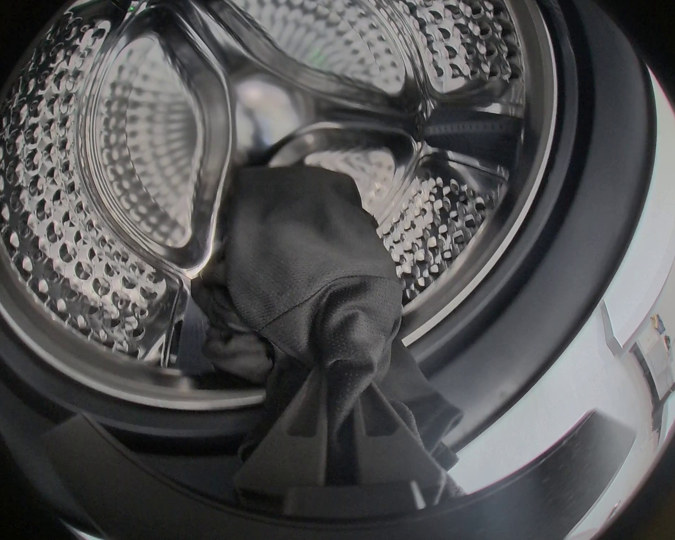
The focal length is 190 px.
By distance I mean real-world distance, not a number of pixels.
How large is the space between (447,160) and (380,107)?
0.456 ft

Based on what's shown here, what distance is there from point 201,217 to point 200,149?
0.084 metres

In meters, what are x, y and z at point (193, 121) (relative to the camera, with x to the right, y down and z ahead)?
(-0.149, -0.154, 0.126)

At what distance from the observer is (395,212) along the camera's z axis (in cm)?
33.1

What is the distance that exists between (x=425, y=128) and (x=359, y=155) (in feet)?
0.449

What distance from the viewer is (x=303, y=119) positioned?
179mm

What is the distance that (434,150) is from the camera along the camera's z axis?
10.58 inches

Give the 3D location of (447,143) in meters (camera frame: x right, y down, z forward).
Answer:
(0.175, -0.201, 0.232)

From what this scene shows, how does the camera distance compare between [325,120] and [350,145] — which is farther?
[350,145]

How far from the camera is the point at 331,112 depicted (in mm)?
190

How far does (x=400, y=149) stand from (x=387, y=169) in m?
0.044

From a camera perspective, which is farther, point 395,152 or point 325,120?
point 395,152

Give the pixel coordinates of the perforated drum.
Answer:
[84,209]

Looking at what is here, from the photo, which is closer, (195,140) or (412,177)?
(195,140)

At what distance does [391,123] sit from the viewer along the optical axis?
243 millimetres

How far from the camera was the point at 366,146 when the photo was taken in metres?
0.253

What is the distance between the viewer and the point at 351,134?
0.749 feet

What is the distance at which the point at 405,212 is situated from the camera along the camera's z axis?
0.317 metres

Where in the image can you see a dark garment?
(306, 266)
